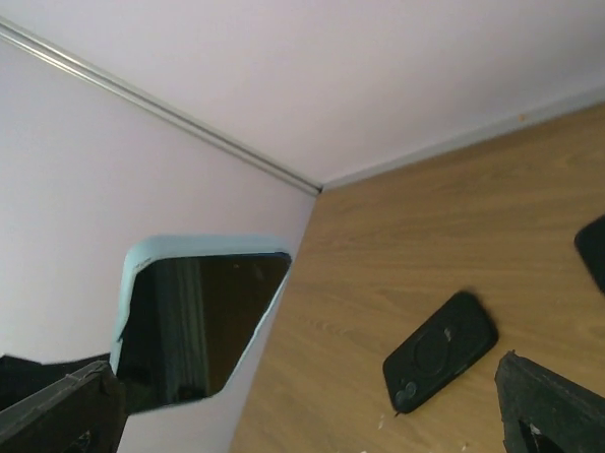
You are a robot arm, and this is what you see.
**In which direction and by how much should the end effector translate sideways to align with the black phone case at (x=460, y=332) (centimeters)? Roughly is fine. Answer in a sentence.**
To be in line with the black phone case at (x=460, y=332), the fingertips should slide 16 centimeters right.

**Along the line the hand is pointing, how far ahead of the fingertips does the black phone case at (x=460, y=332) lie (centimeters)? Roughly is fine. Answer in a sentence.**
The fingertips would come level with the black phone case at (x=460, y=332) after a forward move of 26 centimeters.

